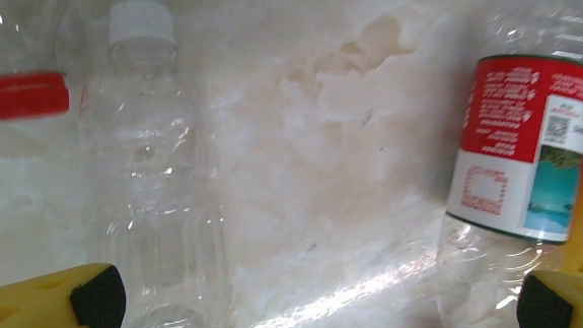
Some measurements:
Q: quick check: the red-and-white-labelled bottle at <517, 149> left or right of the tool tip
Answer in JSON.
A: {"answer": "right"}
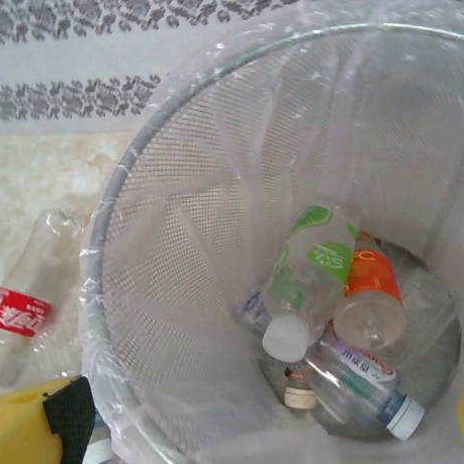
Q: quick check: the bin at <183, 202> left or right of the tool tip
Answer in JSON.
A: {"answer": "left"}
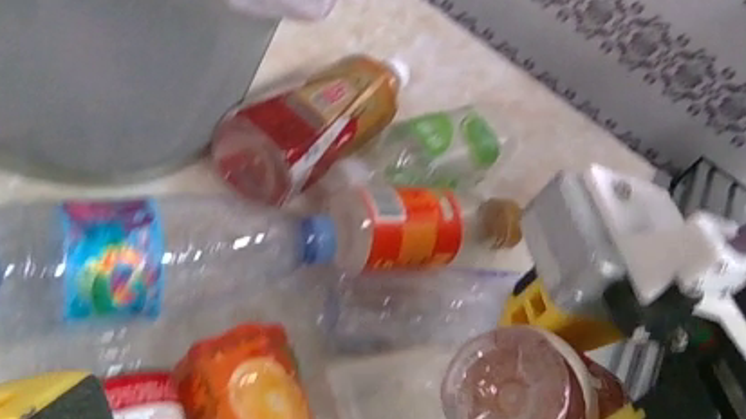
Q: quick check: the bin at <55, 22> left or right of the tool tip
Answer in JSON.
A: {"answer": "left"}
